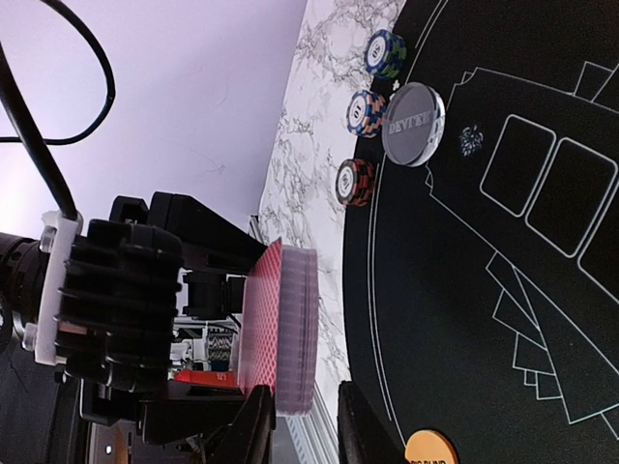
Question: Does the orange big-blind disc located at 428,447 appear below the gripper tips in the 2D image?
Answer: yes

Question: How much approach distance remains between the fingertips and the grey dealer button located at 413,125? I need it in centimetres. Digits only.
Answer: 15.9

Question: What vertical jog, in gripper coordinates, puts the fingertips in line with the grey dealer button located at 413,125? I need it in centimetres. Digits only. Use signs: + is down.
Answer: -5.9

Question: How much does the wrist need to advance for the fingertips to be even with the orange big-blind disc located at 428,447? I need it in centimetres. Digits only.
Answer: 3.0

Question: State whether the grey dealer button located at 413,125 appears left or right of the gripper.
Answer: right

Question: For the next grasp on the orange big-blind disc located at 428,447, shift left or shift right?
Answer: right

